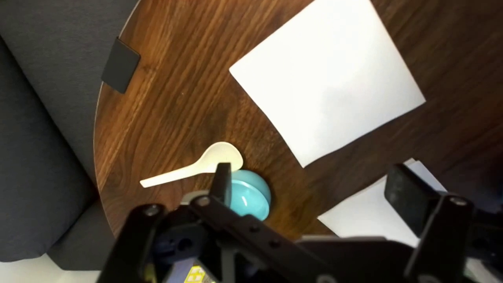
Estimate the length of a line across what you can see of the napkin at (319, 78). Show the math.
Physical size ≈ 12.2 cm
Opposite edges: (262, 111), (391, 39)
Apparent size = sqrt((391 - 262)^2 + (111 - 39)^2) = 148 px
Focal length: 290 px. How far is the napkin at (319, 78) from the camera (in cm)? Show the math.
Depth = focal length * physical size / apparent size = 290 * 12.2 / 148 = 23.9 cm
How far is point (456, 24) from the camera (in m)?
0.21
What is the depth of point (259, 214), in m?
0.30
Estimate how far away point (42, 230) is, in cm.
115.2
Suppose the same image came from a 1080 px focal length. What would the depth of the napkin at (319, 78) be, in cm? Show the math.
Depth = focal length * physical size / apparent size = 1080 * 12.2 / 148 = 89.0 cm
